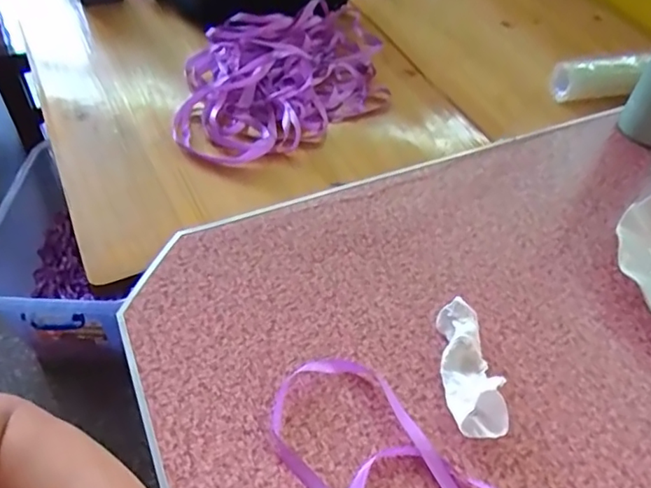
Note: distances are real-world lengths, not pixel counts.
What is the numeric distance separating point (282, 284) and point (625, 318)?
0.289 metres

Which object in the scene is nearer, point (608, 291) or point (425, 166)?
point (608, 291)

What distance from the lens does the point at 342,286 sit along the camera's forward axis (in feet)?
1.564

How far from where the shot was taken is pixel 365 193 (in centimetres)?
54.2

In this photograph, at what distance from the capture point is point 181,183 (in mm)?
624

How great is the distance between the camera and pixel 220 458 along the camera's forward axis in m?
0.380

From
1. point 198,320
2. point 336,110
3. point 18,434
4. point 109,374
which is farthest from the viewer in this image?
point 109,374

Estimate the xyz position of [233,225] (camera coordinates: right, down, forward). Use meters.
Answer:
(-0.084, -0.017, 0.510)

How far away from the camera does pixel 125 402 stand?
1.173 m

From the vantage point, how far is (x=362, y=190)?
0.544 metres

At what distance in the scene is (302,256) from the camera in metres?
0.495

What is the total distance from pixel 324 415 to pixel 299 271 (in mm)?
131

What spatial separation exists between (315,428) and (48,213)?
3.479 feet

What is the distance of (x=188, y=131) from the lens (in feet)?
2.035

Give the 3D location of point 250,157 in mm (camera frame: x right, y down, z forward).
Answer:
(-80, -93, 597)

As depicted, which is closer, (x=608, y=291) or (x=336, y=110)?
(x=608, y=291)

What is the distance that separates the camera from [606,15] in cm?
85.7

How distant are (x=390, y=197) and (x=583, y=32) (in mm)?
494

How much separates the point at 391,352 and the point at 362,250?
4.11 inches

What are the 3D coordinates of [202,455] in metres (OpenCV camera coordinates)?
(-0.084, 0.145, 0.380)

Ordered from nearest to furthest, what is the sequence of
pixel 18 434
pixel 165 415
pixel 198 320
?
pixel 18 434 < pixel 165 415 < pixel 198 320

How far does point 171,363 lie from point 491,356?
0.249m

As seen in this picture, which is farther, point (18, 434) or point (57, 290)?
point (57, 290)
